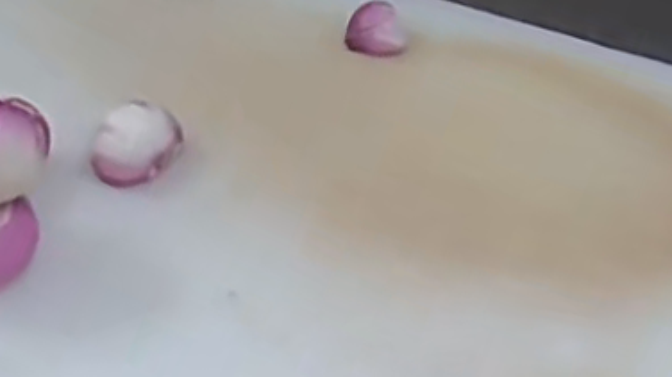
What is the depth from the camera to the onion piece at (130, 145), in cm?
75.0
